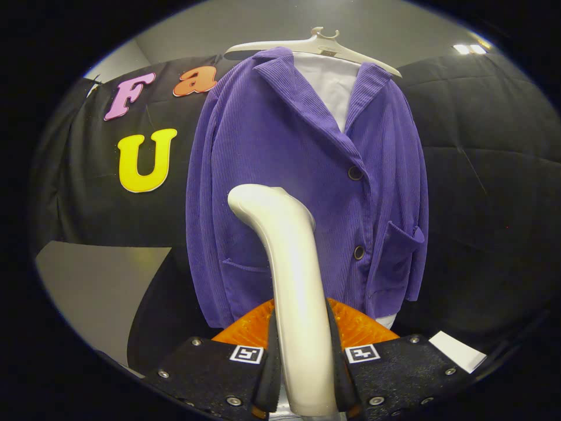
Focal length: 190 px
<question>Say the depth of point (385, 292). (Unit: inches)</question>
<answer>about 10.9 in</answer>
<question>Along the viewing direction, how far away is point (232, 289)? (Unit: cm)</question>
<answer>about 23.9 cm</answer>
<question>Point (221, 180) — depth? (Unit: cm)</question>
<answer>about 22.2 cm</answer>
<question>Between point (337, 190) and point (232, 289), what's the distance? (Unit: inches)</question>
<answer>about 8.3 in</answer>
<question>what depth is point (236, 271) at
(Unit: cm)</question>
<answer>about 23.4 cm</answer>
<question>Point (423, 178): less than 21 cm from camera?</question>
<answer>no</answer>
